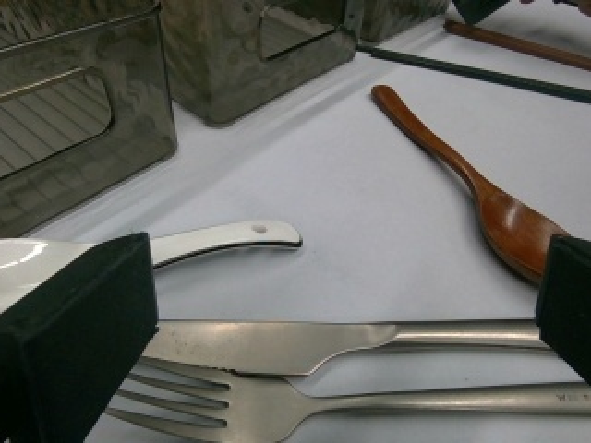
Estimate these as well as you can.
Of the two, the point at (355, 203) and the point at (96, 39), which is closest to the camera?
The point at (96, 39).
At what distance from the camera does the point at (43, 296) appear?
About 64 millimeters.
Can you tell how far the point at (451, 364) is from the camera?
About 152 millimeters.
